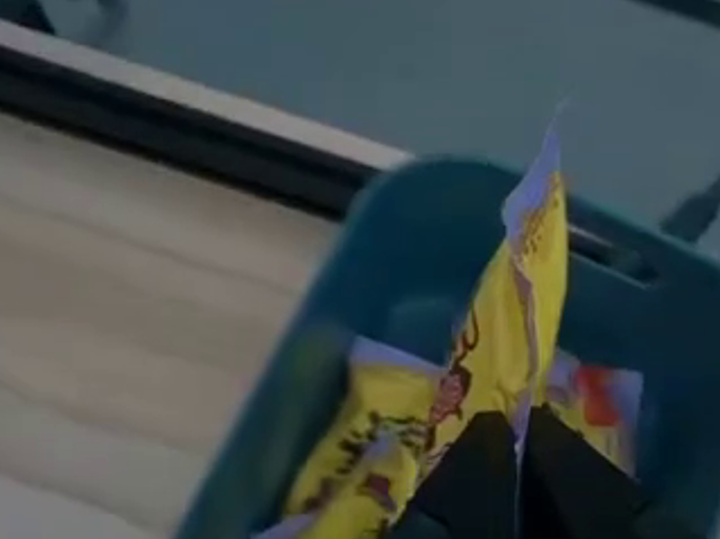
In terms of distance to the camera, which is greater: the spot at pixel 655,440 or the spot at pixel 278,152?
the spot at pixel 278,152
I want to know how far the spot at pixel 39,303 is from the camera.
28.5 cm
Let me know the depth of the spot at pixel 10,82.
30.4 cm
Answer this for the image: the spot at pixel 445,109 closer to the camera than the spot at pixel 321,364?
nope
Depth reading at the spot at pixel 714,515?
21.1 cm
